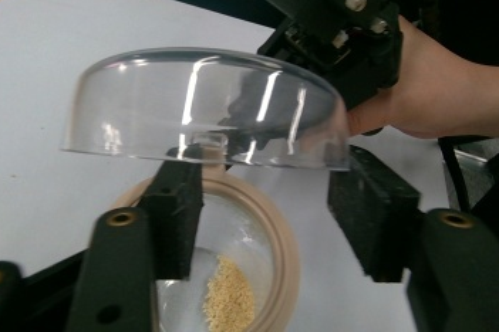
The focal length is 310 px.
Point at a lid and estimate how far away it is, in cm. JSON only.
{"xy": [168, 100], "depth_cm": 6.8}
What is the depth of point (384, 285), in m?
0.216
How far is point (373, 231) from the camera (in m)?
0.080
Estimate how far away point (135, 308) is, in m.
0.050
